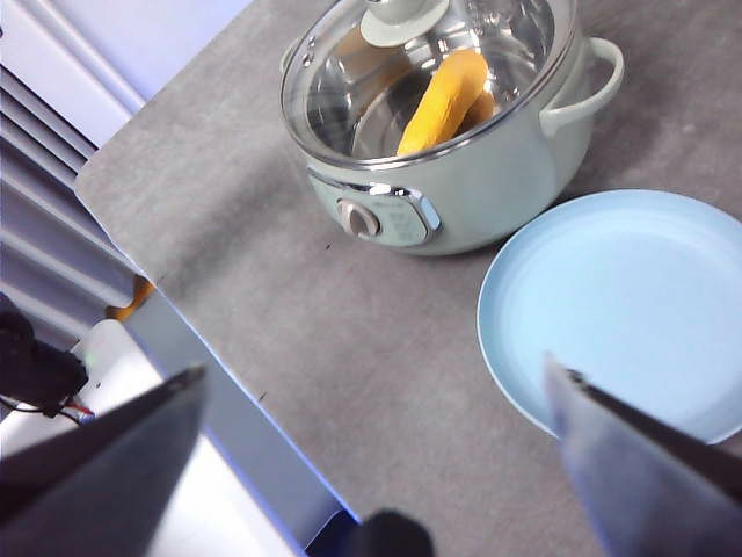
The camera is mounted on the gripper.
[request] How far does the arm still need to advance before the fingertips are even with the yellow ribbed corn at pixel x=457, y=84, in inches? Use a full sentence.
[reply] The axial distance from the jaws to the yellow ribbed corn at pixel x=457, y=84 is 14.1 in.
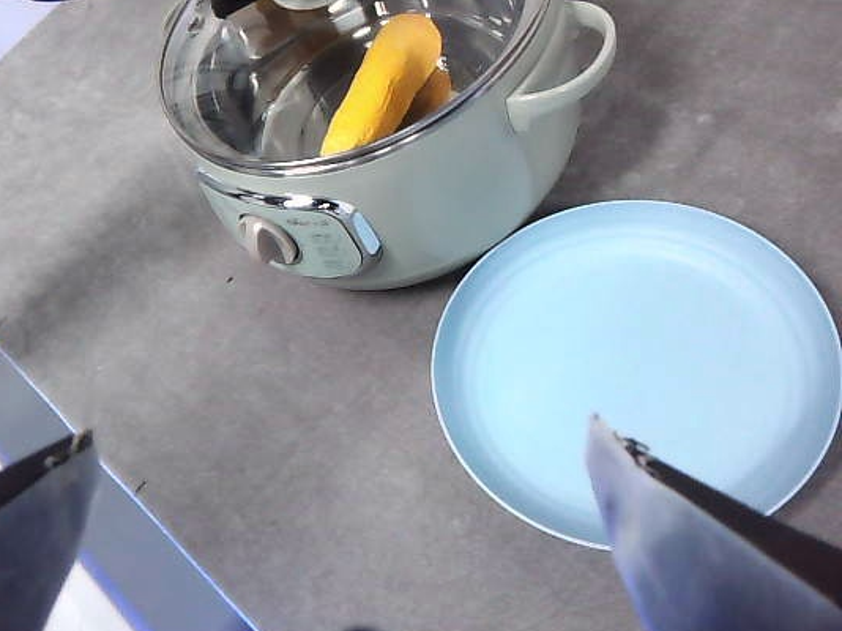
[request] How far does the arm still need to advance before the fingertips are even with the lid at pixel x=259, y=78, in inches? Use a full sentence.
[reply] The axial distance from the jaws to the lid at pixel x=259, y=78 is 16.0 in.
